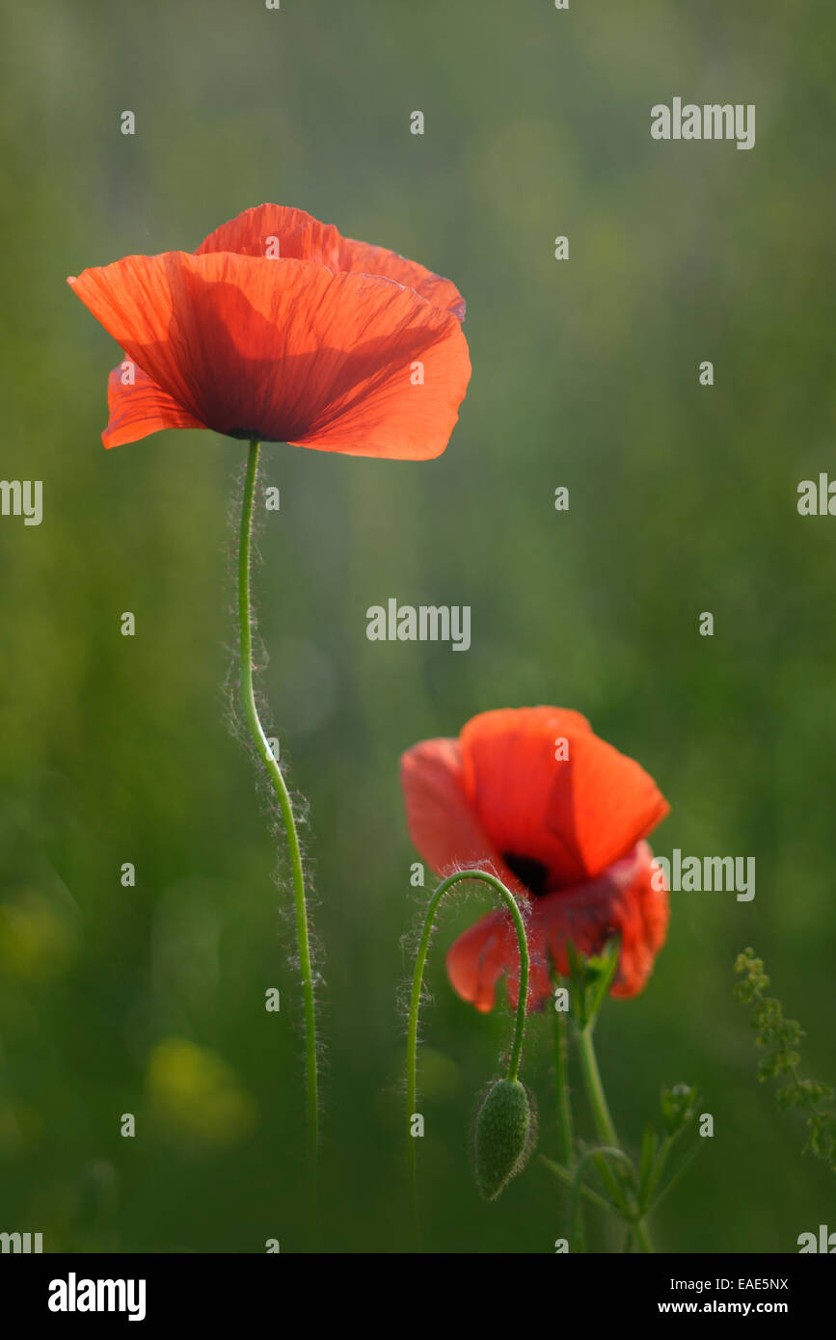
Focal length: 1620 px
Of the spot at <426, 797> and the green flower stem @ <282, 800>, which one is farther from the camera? spot at <426, 797>
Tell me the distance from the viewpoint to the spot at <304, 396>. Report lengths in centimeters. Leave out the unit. 29.9
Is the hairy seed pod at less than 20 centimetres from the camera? Nope
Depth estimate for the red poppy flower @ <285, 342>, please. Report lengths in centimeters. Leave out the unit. 29.1
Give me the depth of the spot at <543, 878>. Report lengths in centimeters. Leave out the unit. 34.2
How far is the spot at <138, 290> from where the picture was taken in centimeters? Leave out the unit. 28.3
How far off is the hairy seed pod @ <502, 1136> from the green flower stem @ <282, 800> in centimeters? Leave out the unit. 7.3
